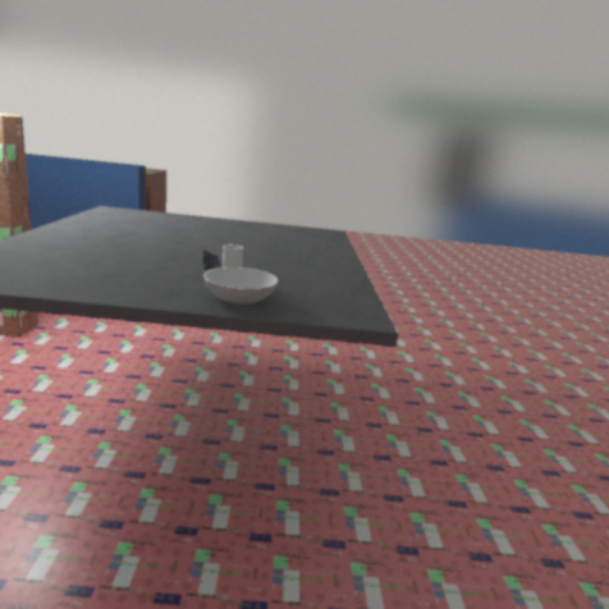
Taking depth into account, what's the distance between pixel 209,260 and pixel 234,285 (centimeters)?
14.9
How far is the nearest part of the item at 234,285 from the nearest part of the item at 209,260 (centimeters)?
8.4
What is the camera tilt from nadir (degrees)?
71
